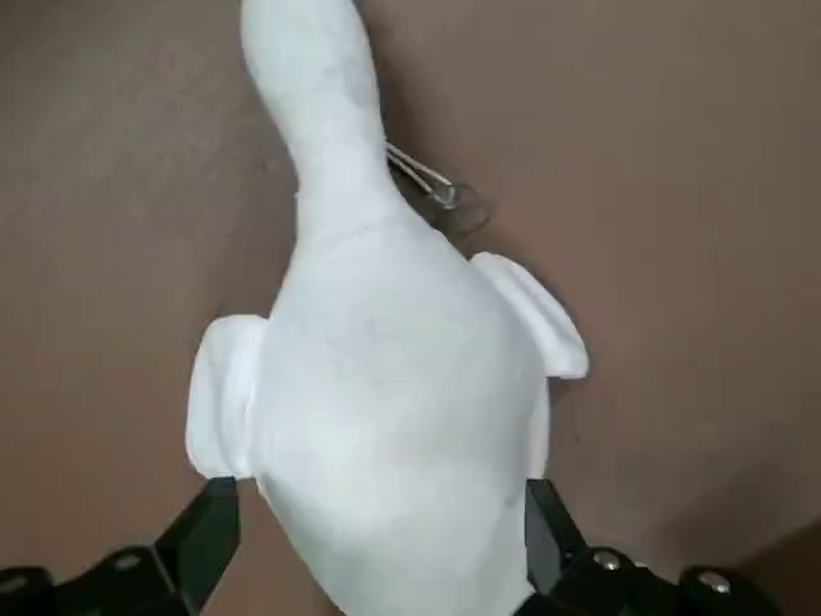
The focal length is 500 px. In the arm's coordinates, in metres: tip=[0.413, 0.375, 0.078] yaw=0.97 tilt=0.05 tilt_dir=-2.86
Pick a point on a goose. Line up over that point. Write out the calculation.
Goose: pixel (373, 411)
Where the gripper would land: (384, 484)
Offset right in the picture ≈ -0.003 m
Offset up in the picture ≈ 0.024 m
Picture right, in the arm's axes = (cos(yaw), sin(yaw)) = (cos(0.97), sin(0.97)) = (0.565, 0.825)
Picture up, in the arm's axes = (-sin(yaw), cos(yaw)) = (-0.825, 0.565)
Move = offset right * picture right + offset up * picture up = -0.003 * (0.565, 0.825) + 0.024 * (-0.825, 0.565) = (-0.021, 0.011) m
Goal = tip + move = (0.413, 0.375) + (-0.021, 0.011) = (0.392, 0.386) m
Length of the move = sqrt((-0.021)^2 + 0.011^2) = 0.024 m
Lined up already (within 0.02 m)? 0.024 >= 0.02, so no
